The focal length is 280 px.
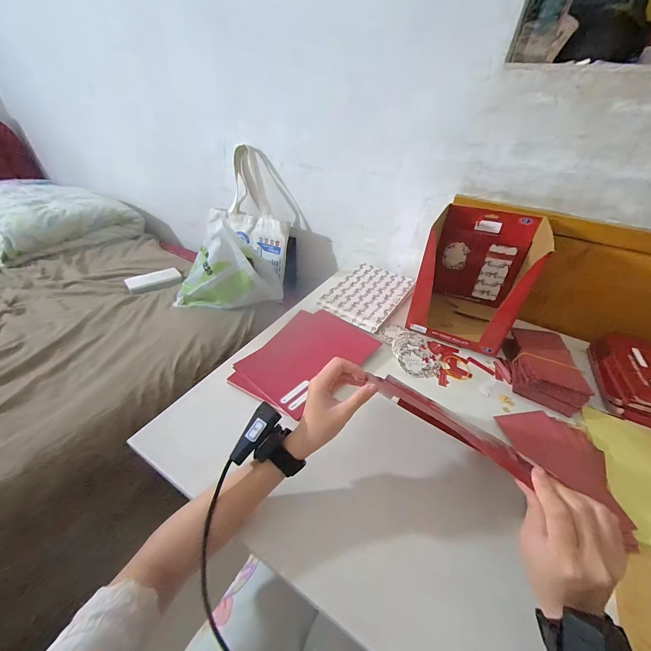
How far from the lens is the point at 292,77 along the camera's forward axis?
29.83 inches

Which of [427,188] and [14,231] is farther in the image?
[14,231]

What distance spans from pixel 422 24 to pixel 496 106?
238mm

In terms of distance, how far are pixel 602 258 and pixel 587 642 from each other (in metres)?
0.744

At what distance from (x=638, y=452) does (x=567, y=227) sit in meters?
0.473

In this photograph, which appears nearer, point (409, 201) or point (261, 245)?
point (409, 201)

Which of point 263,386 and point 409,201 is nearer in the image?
point 263,386

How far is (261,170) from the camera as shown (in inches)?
36.22

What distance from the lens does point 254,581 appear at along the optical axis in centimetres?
38.5

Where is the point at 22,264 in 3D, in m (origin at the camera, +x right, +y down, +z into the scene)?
(-1.060, -0.214, 0.982)

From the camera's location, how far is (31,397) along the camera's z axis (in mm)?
590

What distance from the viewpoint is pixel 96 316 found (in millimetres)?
828

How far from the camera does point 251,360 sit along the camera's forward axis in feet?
1.849

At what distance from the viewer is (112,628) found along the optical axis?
0.236 m

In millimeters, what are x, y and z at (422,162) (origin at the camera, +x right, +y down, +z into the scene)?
(248, -417, 716)

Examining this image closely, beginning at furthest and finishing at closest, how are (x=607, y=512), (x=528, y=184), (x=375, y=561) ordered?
1. (x=528, y=184)
2. (x=375, y=561)
3. (x=607, y=512)

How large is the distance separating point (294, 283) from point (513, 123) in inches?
29.35

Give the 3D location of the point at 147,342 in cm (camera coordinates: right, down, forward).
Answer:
(-47.8, 4.6, 75.4)

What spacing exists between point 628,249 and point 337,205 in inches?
28.51

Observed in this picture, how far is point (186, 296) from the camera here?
89.2 cm

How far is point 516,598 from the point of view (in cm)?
29.2

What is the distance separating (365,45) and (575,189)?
0.567 meters

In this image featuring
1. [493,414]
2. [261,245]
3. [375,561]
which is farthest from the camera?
[261,245]
